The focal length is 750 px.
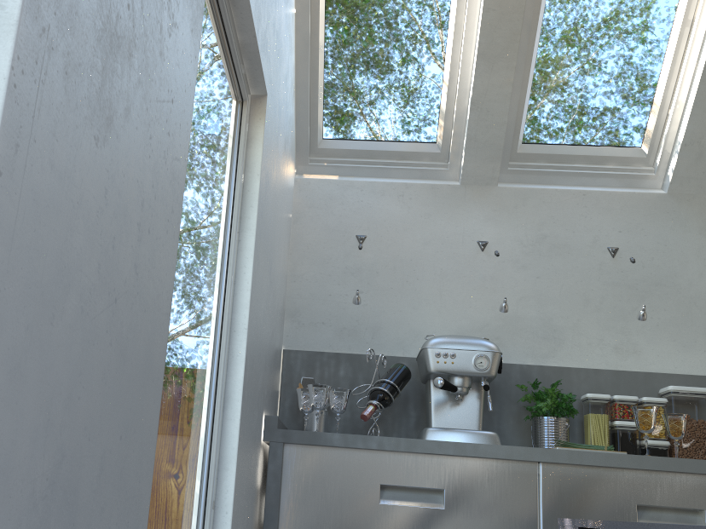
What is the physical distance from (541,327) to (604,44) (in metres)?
1.33

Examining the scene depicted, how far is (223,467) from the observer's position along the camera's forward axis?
2.19 metres

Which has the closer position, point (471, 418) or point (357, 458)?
point (357, 458)

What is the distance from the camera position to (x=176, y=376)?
170 centimetres

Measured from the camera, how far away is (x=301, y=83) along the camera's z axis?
363cm

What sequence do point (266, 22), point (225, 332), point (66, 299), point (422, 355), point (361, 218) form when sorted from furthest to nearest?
point (361, 218) > point (422, 355) > point (266, 22) > point (225, 332) > point (66, 299)

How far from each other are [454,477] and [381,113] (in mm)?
1849

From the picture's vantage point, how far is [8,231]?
0.69 metres

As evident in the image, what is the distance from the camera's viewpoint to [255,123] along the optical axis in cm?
255

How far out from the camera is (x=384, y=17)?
357cm

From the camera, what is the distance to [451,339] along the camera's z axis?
10.3ft

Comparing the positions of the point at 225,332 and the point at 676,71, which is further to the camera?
the point at 676,71

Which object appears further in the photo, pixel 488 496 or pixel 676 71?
pixel 676 71

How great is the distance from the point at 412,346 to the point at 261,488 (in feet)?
3.40

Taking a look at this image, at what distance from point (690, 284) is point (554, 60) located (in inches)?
47.6

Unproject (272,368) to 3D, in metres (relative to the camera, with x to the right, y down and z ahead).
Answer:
(-0.34, 0.44, 3.10)

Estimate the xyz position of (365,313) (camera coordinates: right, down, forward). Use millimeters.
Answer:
(54, 236, 3554)

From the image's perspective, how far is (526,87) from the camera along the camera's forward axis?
3.67m

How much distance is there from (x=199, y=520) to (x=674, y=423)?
1979 mm

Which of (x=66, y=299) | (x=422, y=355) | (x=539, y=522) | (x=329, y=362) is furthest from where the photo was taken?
(x=329, y=362)

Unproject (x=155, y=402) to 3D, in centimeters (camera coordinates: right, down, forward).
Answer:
(-34, 24, 124)

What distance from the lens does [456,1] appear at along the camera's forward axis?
350 cm

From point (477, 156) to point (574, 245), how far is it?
0.62 metres
